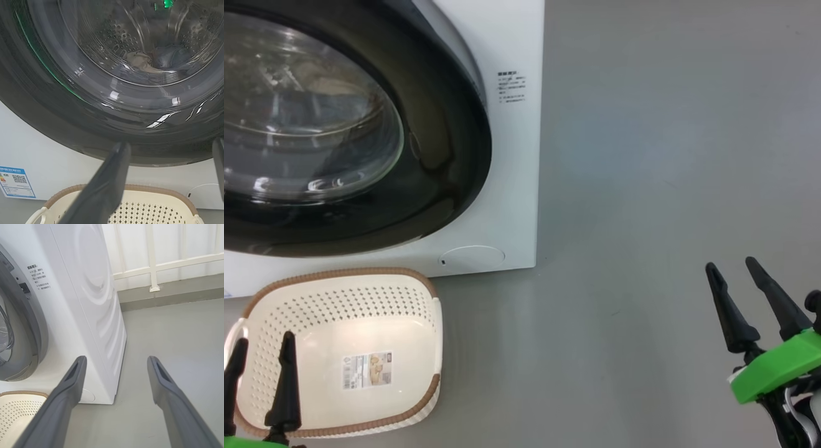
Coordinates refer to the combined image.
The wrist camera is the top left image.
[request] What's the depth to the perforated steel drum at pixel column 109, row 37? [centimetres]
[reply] 31.9 centimetres.
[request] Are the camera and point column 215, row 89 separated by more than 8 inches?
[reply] Yes.
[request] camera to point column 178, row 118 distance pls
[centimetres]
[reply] 31.4 centimetres.
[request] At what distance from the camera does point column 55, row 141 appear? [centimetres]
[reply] 36.5 centimetres.
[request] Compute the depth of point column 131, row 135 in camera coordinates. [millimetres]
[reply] 334 millimetres.
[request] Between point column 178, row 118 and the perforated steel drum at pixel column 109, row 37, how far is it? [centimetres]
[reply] 15.8 centimetres.
